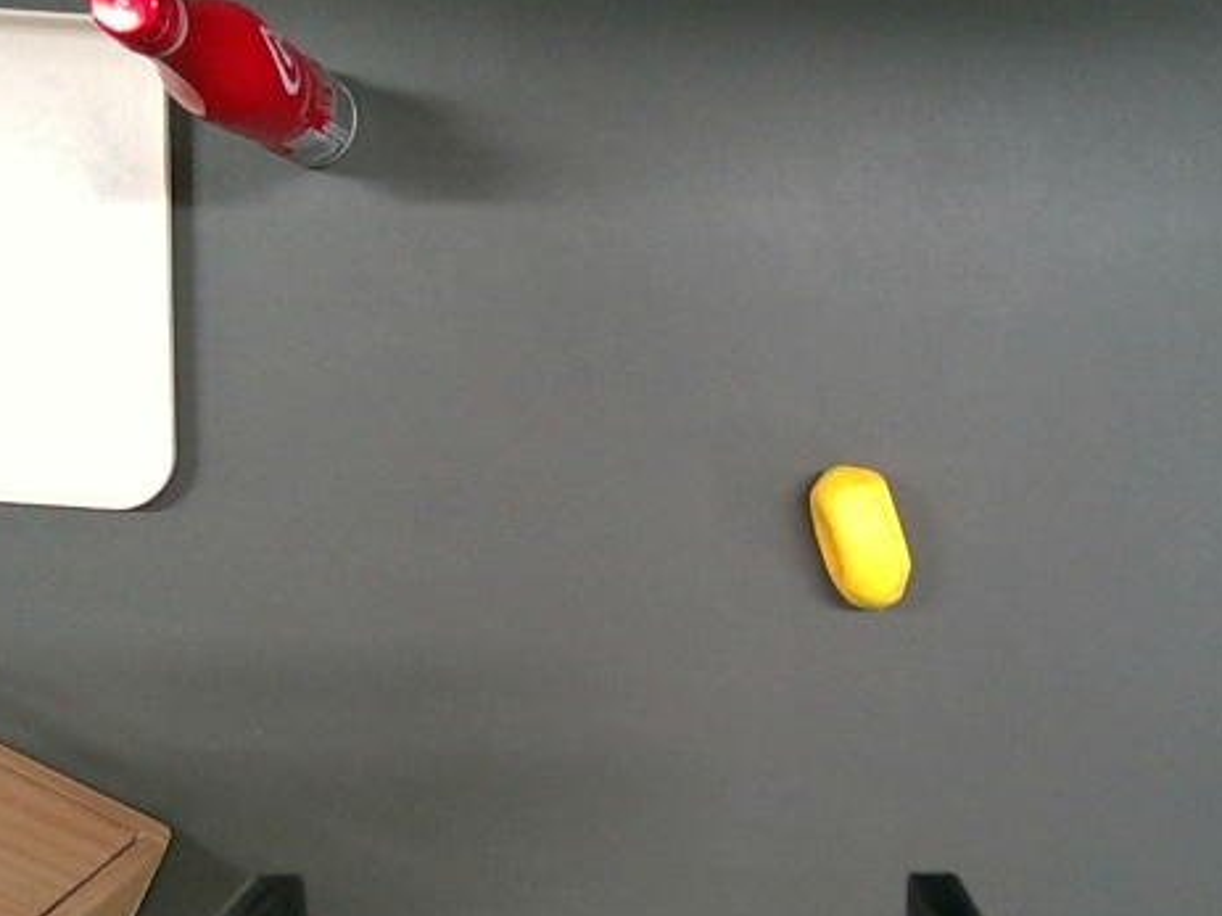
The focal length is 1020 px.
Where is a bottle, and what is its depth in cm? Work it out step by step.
Pixel: (238, 75)
Endpoints: (195, 114), (247, 10)
Apparent size = sqrt((247 - 195)^2 + (114 - 10)^2) = 116 px
Real size: about 5.0 cm
Distance = focal length * real size / apparent size = 1020 * 5.0 / 116 = 44.0 cm
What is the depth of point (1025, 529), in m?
0.590
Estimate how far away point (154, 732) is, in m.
0.617
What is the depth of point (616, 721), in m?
0.613
